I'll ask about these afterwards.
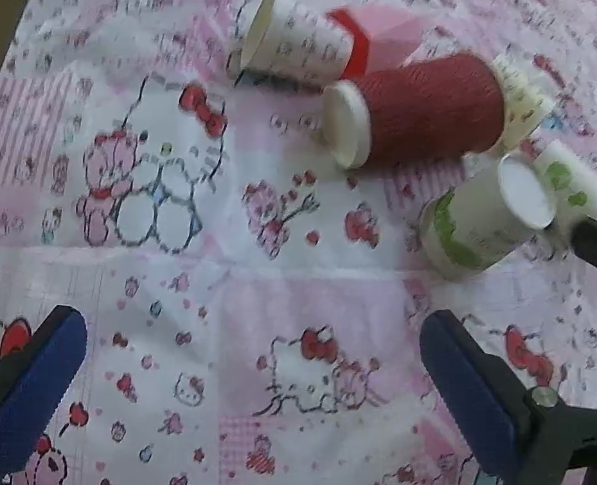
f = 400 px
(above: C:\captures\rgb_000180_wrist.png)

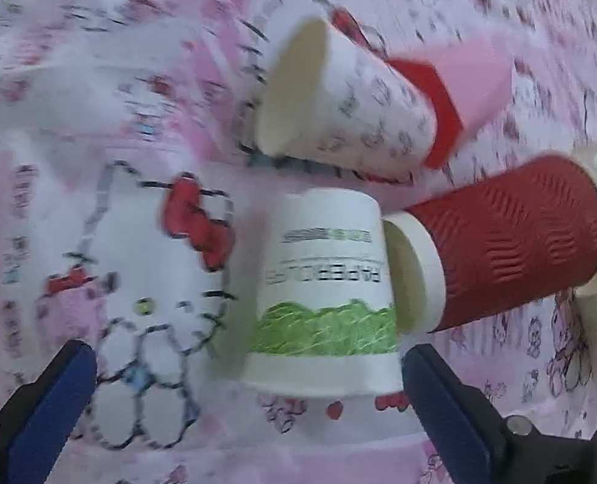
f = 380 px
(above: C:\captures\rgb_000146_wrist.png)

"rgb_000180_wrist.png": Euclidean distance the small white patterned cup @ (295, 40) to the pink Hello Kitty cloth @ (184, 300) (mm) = 191
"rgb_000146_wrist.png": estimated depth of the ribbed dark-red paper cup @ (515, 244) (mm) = 150
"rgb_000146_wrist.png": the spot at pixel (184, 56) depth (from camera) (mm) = 180
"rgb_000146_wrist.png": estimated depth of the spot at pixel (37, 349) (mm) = 143
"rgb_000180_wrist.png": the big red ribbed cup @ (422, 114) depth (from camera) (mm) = 243
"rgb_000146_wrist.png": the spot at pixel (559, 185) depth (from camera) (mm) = 160
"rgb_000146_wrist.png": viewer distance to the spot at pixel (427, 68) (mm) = 166
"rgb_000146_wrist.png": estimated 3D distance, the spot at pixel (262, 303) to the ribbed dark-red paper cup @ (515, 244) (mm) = 115
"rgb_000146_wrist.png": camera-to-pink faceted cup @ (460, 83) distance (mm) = 170
